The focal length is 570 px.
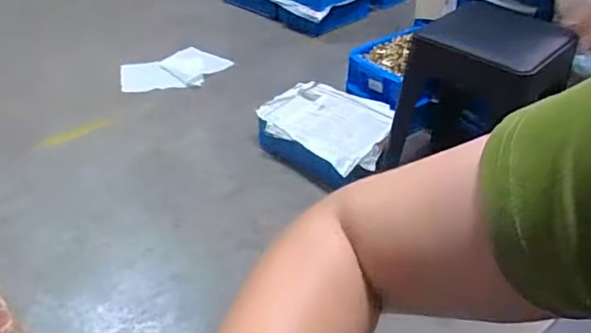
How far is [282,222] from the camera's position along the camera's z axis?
1.449 m

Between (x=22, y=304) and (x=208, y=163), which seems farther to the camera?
(x=208, y=163)

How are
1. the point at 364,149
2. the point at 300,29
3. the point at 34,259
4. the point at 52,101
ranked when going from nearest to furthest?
the point at 34,259
the point at 364,149
the point at 52,101
the point at 300,29

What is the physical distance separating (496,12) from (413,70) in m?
0.300

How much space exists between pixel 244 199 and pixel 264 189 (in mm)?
65

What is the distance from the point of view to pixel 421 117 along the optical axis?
67.33 inches

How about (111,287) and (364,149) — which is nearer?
(111,287)

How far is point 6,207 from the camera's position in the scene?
1468mm

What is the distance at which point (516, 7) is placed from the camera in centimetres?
131.6

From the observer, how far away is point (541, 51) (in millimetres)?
1142

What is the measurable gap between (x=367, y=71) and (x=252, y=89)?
46.9 cm

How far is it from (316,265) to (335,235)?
0.069ft

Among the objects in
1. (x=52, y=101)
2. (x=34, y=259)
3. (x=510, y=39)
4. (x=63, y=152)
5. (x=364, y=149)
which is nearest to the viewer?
(x=510, y=39)

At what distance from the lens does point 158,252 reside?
1.341 metres

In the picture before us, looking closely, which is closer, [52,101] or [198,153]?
[198,153]

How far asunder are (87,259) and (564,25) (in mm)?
1207

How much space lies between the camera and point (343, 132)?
1567mm

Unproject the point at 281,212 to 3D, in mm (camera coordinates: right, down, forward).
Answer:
(-37, 119, 1464)

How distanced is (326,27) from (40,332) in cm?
156.6

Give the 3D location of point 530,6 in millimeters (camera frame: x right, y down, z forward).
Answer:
(534, -364, 1295)

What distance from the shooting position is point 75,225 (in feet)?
4.711

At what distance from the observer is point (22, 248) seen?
53.61 inches

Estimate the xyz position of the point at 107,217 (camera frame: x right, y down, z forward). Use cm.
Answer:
(-48.0, 12.9, 144.3)
